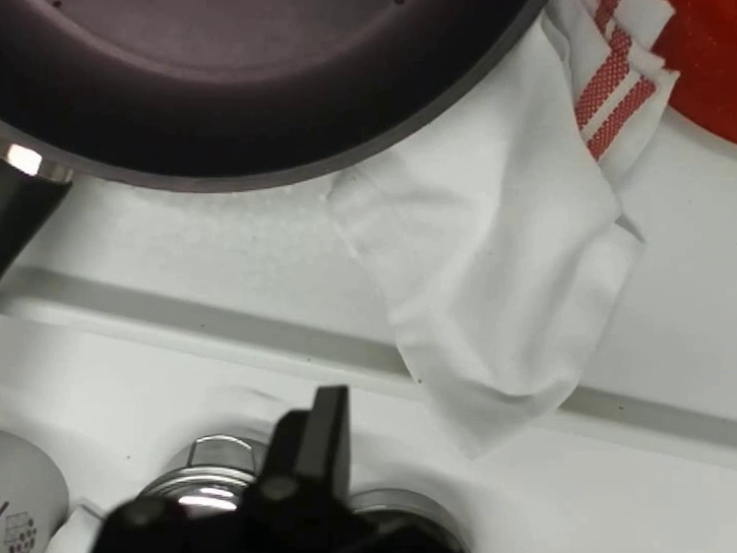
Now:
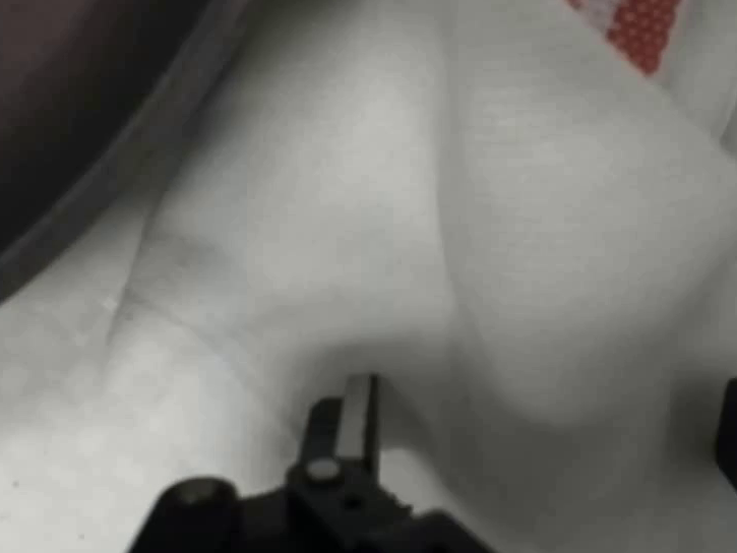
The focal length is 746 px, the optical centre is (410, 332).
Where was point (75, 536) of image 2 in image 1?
[277, 273]
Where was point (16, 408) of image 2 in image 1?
[269, 203]
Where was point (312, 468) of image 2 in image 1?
on the gripper
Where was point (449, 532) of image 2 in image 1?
on the gripper
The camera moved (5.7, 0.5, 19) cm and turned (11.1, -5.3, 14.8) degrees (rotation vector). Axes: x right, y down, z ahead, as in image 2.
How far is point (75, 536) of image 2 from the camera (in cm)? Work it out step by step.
Match in image 1: (277, 273)
Lens distortion: small
With the camera's turn undone = (277, 273) rotated by (-11.1, 5.3, -14.8) degrees = (354, 443)
Parallax in x = 354 − 75 = 279 px
Pixels from centre = 354 − 410 = -56 px
Depth = (focal length × move right − pixels from centre × move ahead) ÷ parallax = (746 × 5.7 − (-56) × 19) ÷ 279 = (4252.2 − (-1064)) ÷ 279 = 5316.2 ÷ 279 = 19.1 cm
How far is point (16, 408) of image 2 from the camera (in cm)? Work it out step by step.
Match in image 1: (269, 203)
Lens distortion: small
With the camera's turn undone = (269, 203) rotated by (-11.1, 5.3, -14.8) degrees = (331, 379)
Parallax in x = 331 − 16 = 315 px
Pixels from centre = 331 − 410 = -79 px
Depth = (focal length × move right − pixels from centre × move ahead) ÷ parallax = (746 × 5.7 − (-79) × 19) ÷ 315 = (4252.2 − (-1501)) ÷ 315 = 5753.2 ÷ 315 = 18.3 cm
